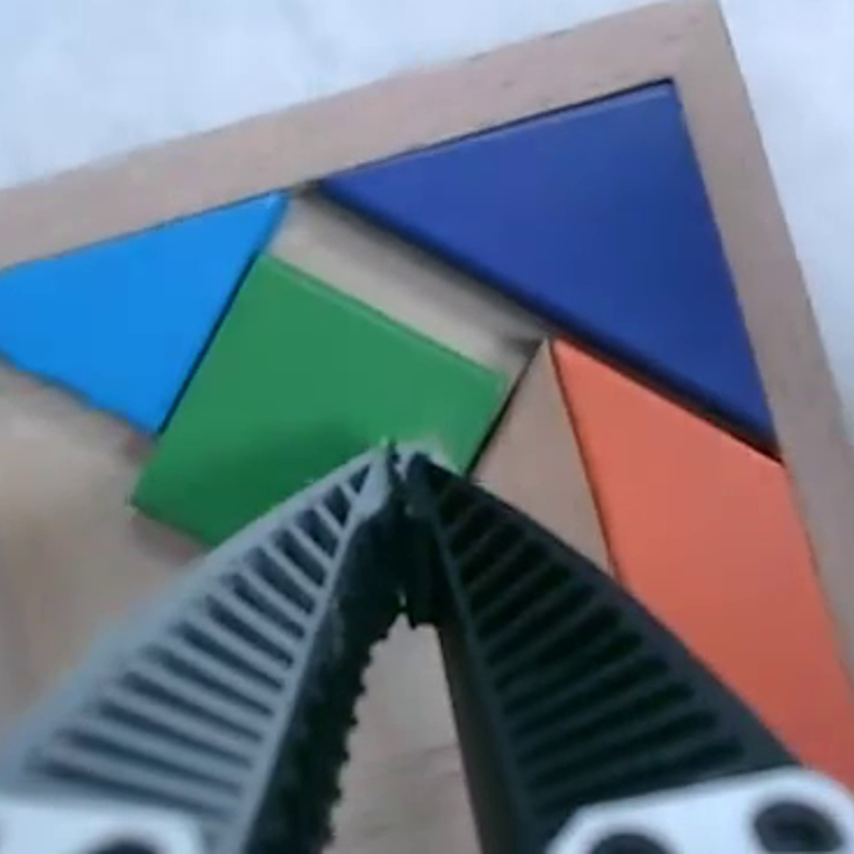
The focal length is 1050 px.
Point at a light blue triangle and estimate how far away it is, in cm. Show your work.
Pixel: (103, 312)
Edge pixels: (96, 244), (149, 429)
Apparent span = sqrt((149 - 96)**2 + (429 - 244)**2) = 192 px
Actual span ~ 2.4 cm
Depth = focal length * actual span / apparent span = 1050 * 2.4 / 192 = 13.1 cm
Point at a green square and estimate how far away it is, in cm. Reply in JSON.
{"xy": [328, 402], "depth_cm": 13.3}
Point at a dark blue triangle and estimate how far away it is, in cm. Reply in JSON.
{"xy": [567, 230], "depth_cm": 13.6}
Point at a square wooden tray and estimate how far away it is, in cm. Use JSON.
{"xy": [776, 263], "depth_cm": 13.8}
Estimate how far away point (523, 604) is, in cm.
10.0
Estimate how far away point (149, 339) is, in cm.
13.1
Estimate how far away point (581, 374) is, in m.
0.134
